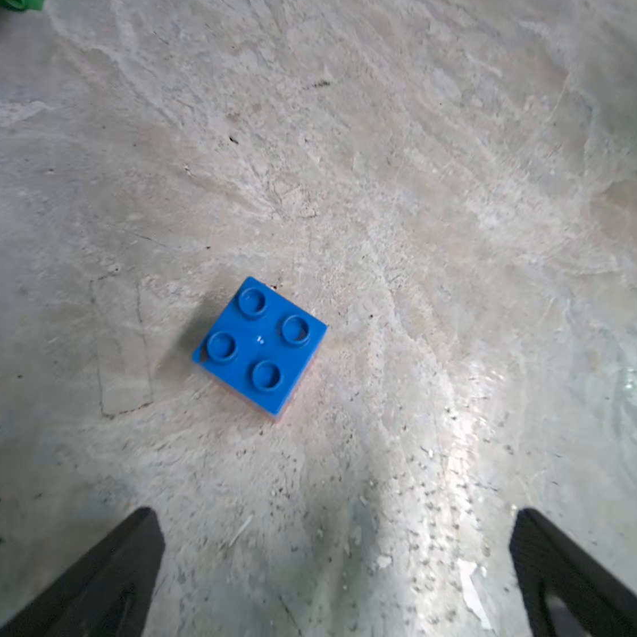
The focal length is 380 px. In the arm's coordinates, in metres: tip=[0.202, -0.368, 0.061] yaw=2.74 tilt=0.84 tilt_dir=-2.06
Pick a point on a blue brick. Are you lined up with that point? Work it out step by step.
Blue brick: at (261, 345)
Where the gripper would land if lowered vertically: (321, 499)
Offset right in the image ≈ -0.022 m
Offset up in the image ≈ 0.045 m
Image right, in the arm's axes = (cos(yaw), sin(yaw)) = (cos(2.74), sin(2.74)) = (-0.920, 0.391)
Image up, in the arm's axes = (-sin(yaw), cos(yaw)) = (-0.391, -0.920)
Move = offset right × image right + offset up × image up = -0.022 × (-0.920, 0.391) + 0.045 × (-0.391, -0.920) = (0.003, -0.050) m
Goal = tip + move = (0.202, -0.368) + (0.003, -0.050) = (0.205, -0.418) m
Distance to move = √(0.003² + (-0.050)²) = 0.050 m
Lined up (within 0.02 m)? 0.050 ≥ 0.02, so no
